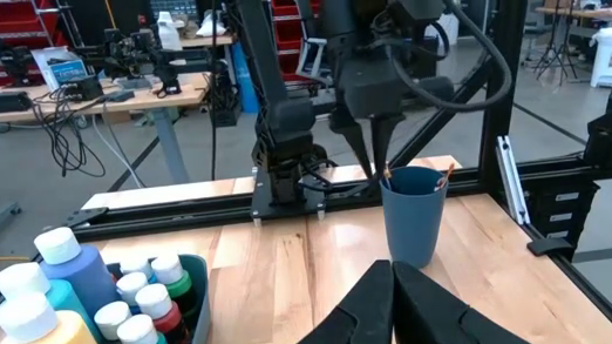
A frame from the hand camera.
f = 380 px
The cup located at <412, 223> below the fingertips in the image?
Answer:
no
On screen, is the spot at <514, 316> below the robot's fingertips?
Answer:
yes
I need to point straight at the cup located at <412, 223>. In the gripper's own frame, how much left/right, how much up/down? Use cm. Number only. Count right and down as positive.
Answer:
[5.5, 11.7]
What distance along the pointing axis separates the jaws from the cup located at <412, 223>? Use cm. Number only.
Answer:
34.6
